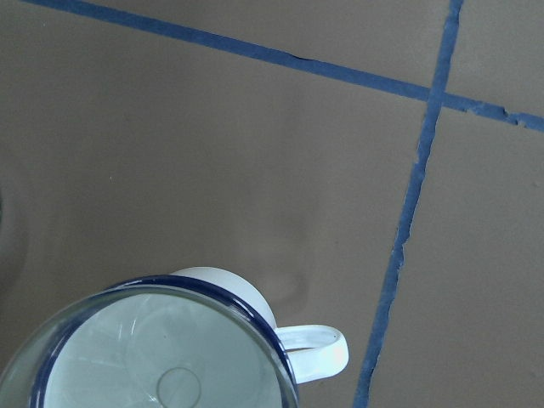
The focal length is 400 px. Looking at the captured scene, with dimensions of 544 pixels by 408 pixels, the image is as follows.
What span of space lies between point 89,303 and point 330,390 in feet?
0.537

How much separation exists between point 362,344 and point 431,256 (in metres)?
0.073

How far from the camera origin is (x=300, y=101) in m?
0.262

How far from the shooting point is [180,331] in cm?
20.9

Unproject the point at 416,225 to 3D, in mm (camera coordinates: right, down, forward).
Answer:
(94, 13, 259)

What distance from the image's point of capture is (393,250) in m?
0.258

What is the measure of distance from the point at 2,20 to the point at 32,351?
0.726 ft

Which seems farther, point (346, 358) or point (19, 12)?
point (19, 12)

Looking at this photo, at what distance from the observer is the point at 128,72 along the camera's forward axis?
0.863 feet

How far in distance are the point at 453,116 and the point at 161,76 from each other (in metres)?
0.195

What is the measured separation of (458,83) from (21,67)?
29.2cm

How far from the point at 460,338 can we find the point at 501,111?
15.2cm

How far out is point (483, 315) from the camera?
0.257 meters

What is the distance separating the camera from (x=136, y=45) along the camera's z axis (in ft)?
0.866

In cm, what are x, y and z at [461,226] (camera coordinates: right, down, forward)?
(12.4, 1.3, 25.9)

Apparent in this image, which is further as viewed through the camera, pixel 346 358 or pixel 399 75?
pixel 399 75

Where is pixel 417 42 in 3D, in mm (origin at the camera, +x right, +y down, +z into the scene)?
(97, -110, 265)

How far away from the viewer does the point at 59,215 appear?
258mm

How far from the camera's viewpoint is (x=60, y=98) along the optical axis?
0.262 meters

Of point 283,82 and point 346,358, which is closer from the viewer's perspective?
point 346,358

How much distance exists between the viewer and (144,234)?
0.258 meters
